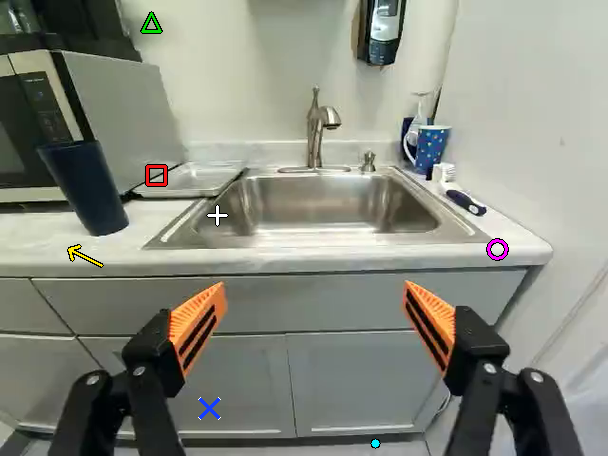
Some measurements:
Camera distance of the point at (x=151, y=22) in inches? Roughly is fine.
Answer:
27 inches
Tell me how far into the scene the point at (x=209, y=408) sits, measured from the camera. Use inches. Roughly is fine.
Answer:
25 inches
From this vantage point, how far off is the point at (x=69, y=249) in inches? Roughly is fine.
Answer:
16 inches
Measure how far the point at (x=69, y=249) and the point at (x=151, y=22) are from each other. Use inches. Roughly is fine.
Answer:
30 inches
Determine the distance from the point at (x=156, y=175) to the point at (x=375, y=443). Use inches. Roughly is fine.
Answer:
46 inches
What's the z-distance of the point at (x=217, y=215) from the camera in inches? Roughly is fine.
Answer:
23 inches
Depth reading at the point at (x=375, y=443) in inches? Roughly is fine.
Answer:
32 inches
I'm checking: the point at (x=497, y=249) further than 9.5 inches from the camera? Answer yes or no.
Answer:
yes
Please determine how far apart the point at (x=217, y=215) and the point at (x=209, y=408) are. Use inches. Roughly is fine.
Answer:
21 inches
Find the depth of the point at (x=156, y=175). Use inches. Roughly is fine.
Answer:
27 inches
